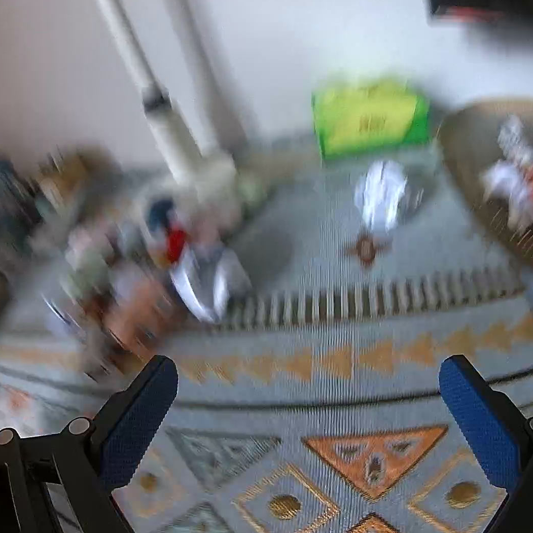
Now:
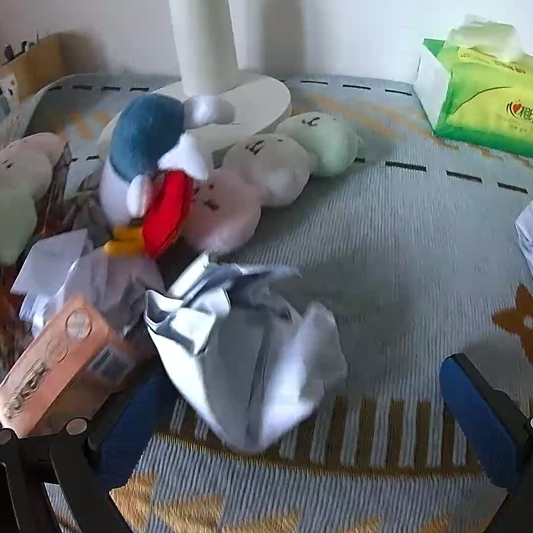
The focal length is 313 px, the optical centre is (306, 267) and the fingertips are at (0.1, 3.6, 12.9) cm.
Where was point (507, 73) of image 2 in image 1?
[358, 101]
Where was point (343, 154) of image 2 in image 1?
[257, 193]
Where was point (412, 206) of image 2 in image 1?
[300, 206]
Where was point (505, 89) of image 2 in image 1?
[355, 113]
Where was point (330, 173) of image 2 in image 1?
[254, 205]
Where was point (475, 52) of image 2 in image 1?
[336, 95]
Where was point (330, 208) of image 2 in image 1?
[255, 223]
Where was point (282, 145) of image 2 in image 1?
[226, 199]
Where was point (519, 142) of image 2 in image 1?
[384, 138]
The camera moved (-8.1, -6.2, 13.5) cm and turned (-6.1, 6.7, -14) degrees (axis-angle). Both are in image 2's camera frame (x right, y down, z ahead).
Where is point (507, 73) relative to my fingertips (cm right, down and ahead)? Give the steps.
Match in image 1: (358, 101)
Lens distortion: too large to triangulate
Depth ≈ 16.4 cm
Right of the camera ≈ 15.0 cm
Down from the camera ≈ -14.4 cm
From the fingertips = (right, down, depth) − fingertips = (15.0, -14.4, 16.4) − (0.1, 3.6, 12.9) = (14.9, -18.0, 3.5) cm
Is that point where the fingertips would close? no
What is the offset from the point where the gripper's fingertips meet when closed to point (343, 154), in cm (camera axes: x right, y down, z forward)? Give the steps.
Match in image 1: (257, 193)
Lens distortion: small
With the camera's turn undone = (257, 193) rotated by (6.1, -6.7, 14) degrees = (242, 140)
Shift in x = 242 − 343 = -101 px
Pixels from centre = 242 − 306 = -64 px
Depth = (focal length × move right − pixels from centre × move ahead) / shift = (313 × (-8.1) − (-64) × 13.5) / (-101) = (-2535.3 − (-864)) / (-101) = -1671.3 / (-101) = 16.5 cm
Right of the camera ≈ 2.0 cm
Down from the camera ≈ -6.3 cm
From the fingertips = (right, down, depth) − fingertips = (2.0, -6.3, 16.5) − (0.1, 3.6, 12.9) = (1.9, -9.9, 3.6) cm
Is that point where the fingertips would close? no
